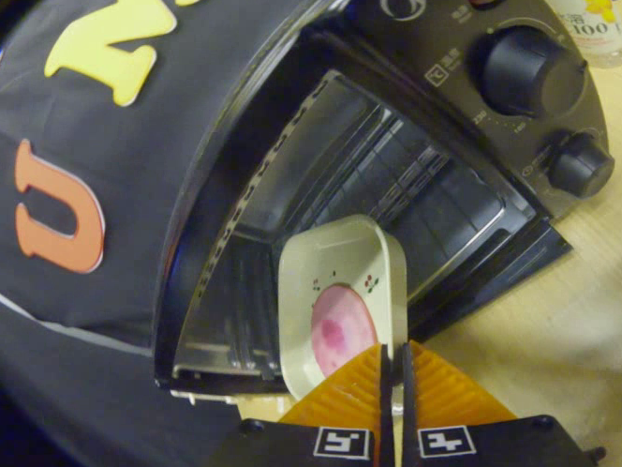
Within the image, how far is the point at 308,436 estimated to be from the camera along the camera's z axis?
0.216 ft

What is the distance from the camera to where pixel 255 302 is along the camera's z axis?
31.3 centimetres

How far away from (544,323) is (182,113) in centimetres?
58.4

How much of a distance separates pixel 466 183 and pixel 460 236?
0.141ft

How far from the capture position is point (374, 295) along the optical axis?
0.554 ft

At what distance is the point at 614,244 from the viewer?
119mm

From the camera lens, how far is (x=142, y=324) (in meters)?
0.756

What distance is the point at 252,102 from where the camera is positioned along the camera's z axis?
3.10 inches

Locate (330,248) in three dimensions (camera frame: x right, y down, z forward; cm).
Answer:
(1.4, 1.3, 21.6)

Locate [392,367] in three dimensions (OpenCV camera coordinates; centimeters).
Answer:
(3.3, 6.9, 12.1)

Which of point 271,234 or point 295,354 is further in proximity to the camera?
point 271,234

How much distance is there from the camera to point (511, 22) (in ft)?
0.176

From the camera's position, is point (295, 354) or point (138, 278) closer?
point (295, 354)

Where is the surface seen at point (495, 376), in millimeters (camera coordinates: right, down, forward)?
(127, 124, 169)

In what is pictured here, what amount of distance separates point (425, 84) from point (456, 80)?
1.0 cm

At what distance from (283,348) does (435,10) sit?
0.813 feet

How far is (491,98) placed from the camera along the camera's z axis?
0.250 feet

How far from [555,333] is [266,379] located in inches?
9.59

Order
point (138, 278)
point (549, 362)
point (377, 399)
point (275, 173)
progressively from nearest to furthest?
point (377, 399) → point (549, 362) → point (275, 173) → point (138, 278)

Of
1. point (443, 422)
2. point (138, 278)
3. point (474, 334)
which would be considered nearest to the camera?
point (443, 422)

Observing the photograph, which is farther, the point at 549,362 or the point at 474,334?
the point at 474,334

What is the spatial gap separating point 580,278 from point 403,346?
5.26 inches

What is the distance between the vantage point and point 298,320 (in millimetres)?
230
